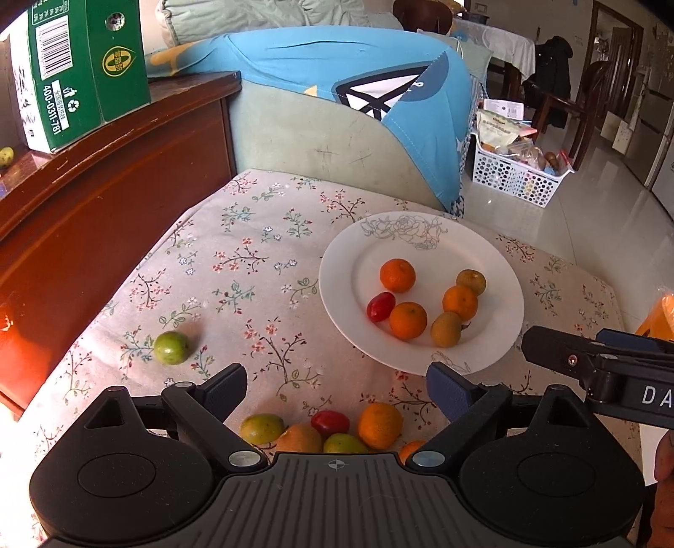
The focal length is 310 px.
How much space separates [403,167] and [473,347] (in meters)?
0.230

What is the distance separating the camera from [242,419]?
215mm

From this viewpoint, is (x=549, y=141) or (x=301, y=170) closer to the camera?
(x=301, y=170)

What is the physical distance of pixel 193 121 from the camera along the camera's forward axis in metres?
0.319

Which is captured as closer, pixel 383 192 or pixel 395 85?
pixel 395 85

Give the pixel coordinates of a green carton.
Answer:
(84, 72)

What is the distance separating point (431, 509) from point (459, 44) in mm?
1944

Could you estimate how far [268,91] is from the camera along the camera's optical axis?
1.141ft

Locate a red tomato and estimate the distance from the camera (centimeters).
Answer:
[380,306], 26.2 centimeters

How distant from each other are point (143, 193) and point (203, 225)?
0.087m

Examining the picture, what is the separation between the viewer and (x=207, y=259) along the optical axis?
321mm

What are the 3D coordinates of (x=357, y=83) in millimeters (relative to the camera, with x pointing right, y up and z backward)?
(22, 237, -301)

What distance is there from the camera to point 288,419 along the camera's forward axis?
0.714 ft

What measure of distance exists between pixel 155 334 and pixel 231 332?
0.254 ft

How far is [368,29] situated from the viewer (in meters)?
0.264

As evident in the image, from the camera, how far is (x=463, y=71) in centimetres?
26.4

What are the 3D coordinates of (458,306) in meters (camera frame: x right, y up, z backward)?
(0.102, -0.012, -0.255)

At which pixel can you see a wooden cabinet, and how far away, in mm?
(104, 190), 241 mm

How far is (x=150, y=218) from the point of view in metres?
0.319

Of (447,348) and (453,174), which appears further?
(453,174)

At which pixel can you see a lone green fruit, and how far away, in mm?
[170, 347], 226 mm

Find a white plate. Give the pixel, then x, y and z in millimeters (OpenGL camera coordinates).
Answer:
(498, 269), at (170, 23, -304)
